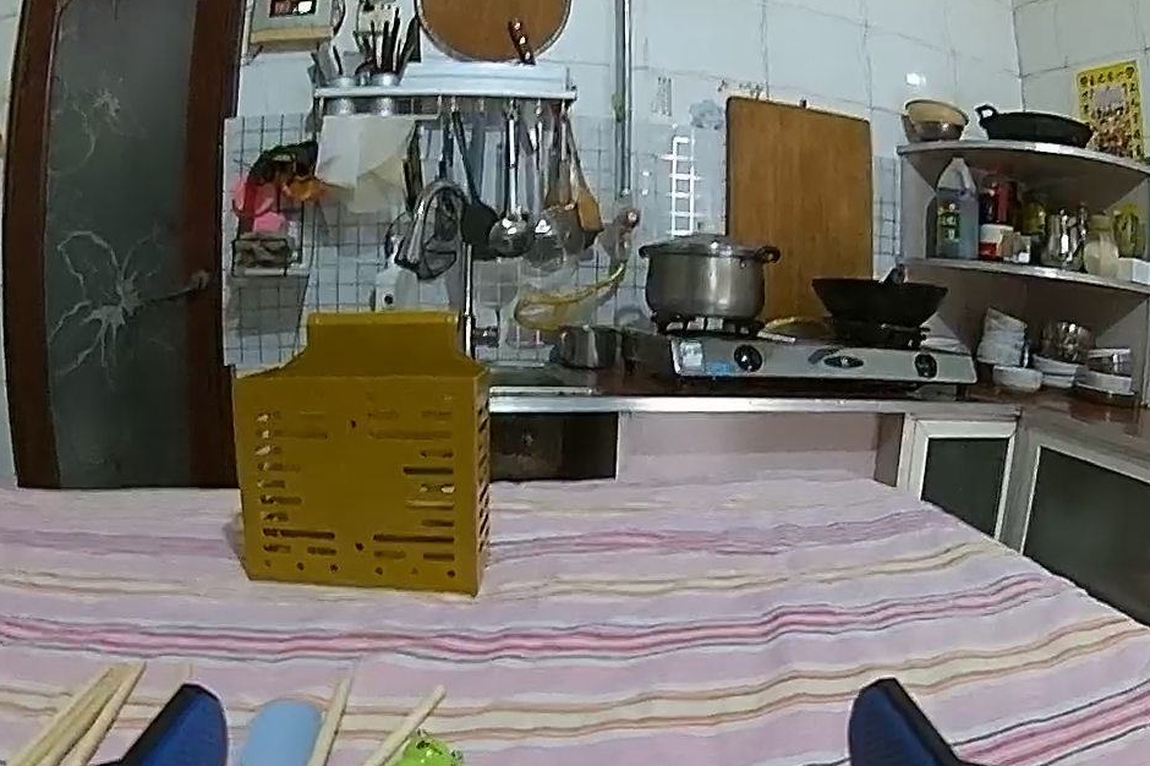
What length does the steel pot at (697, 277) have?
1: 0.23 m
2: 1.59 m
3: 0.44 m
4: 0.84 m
1
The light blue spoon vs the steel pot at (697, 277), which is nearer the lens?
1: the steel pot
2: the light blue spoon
2
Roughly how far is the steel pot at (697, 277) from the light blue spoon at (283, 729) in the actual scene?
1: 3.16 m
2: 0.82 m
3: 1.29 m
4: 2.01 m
3
